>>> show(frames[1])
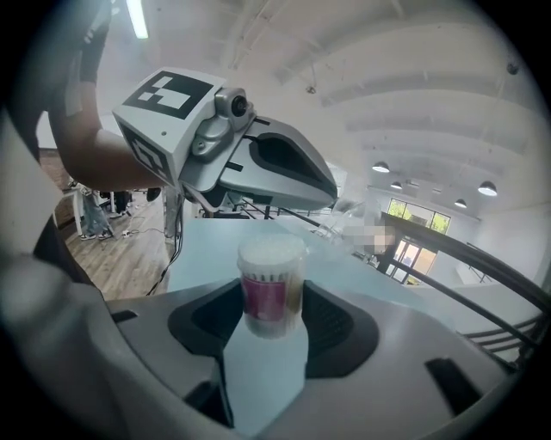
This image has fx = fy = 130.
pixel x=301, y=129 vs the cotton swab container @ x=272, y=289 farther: pixel x=301, y=129
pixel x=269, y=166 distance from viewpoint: 0.108 meters
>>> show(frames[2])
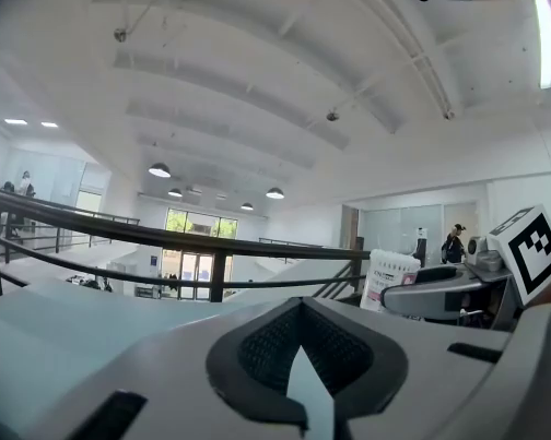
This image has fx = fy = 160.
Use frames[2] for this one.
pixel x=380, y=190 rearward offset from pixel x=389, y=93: 1.076 meters
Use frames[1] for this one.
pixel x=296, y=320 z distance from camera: 0.087 meters
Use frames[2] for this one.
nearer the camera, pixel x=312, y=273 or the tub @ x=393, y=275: the tub @ x=393, y=275
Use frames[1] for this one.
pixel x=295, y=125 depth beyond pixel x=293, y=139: 3.315 meters
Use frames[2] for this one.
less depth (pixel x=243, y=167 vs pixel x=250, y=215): pixel x=243, y=167
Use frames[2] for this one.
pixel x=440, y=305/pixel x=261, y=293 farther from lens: pixel x=261, y=293
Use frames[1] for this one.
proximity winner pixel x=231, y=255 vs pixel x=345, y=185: pixel x=231, y=255
